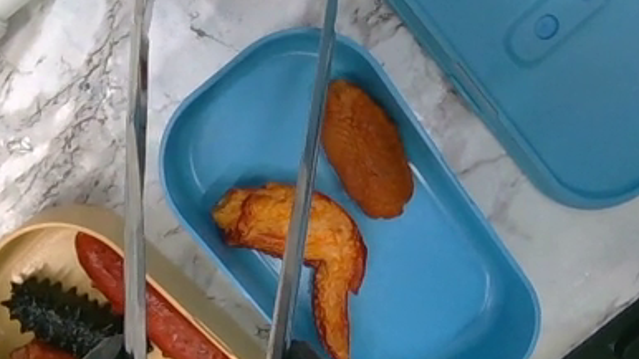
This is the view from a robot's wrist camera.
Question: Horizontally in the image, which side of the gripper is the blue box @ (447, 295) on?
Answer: right

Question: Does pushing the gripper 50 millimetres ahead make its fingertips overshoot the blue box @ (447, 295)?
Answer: no

